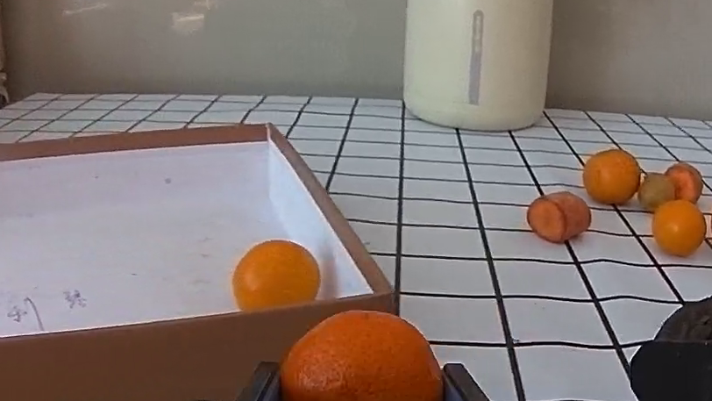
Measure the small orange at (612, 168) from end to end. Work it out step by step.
Real size ≈ 3.6 cm
Endpoints: (612, 148), (612, 204)
Apparent size = 204 - 148 = 56 px
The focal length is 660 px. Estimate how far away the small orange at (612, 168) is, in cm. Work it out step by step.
Distance from the camera = focal length × real size / apparent size = 660 × 3.6 / 56 = 42.4 cm
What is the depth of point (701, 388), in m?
0.14
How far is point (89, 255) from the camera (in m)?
0.31
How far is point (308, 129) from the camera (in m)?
0.55
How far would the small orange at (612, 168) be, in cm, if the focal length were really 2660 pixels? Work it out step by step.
Distance from the camera = focal length × real size / apparent size = 2660 × 3.6 / 56 = 171.0 cm
